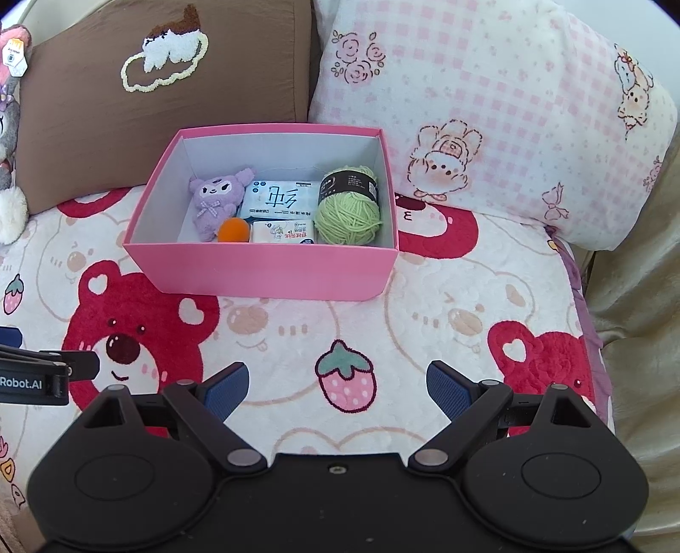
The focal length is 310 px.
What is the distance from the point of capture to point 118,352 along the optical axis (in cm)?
31.9

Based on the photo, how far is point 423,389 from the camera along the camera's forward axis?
331 mm

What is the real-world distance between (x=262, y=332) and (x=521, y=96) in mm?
457

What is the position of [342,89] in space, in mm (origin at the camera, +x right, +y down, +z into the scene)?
(8, -269, 355)

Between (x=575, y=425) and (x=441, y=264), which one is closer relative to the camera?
(x=575, y=425)

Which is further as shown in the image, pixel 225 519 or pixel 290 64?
pixel 290 64

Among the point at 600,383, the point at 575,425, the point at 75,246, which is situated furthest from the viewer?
the point at 75,246

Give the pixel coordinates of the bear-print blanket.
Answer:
(425, 323)

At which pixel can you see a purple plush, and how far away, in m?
(217, 200), 0.395 m

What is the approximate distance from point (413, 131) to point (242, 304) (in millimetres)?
319

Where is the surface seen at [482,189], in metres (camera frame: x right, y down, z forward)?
(0.226, -0.161, 0.434)

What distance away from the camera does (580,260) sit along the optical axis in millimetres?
643

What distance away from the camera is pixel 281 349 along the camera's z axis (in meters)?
0.349

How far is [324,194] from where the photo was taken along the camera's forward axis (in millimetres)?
382

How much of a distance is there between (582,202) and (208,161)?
613 millimetres

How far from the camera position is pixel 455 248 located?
1.399 ft

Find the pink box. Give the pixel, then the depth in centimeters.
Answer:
[264,272], 32.2 centimeters

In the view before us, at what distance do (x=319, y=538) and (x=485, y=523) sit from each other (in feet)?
0.090

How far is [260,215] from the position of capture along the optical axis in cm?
40.3

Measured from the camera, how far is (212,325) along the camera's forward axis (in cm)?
35.4
